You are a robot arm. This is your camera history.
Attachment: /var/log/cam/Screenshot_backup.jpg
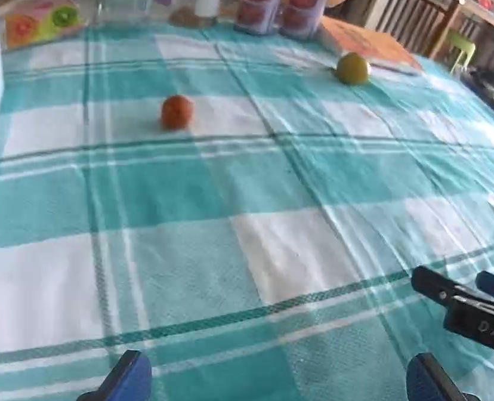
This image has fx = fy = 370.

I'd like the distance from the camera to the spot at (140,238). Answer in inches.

approximately 9.5 inches

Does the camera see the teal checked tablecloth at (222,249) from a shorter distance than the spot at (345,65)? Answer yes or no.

yes

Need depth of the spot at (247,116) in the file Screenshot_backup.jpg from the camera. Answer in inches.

approximately 14.9 inches

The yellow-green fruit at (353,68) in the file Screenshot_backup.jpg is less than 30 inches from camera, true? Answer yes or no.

yes

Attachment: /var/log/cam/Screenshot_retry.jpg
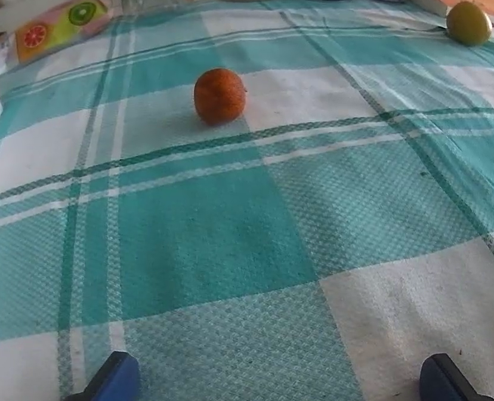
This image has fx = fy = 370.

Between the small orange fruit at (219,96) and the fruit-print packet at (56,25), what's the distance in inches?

approximately 11.9 inches

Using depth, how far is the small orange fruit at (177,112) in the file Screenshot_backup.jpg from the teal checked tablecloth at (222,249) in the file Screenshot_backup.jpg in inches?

approximately 5.5 inches

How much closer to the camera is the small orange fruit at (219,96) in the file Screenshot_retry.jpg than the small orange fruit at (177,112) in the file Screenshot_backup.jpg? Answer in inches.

5.0 inches

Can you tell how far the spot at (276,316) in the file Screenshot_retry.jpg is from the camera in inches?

approximately 4.8 inches

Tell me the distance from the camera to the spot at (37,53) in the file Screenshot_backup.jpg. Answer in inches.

approximately 16.1 inches

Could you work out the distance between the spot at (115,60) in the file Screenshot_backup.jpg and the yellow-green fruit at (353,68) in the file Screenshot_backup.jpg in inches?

approximately 12.7 inches

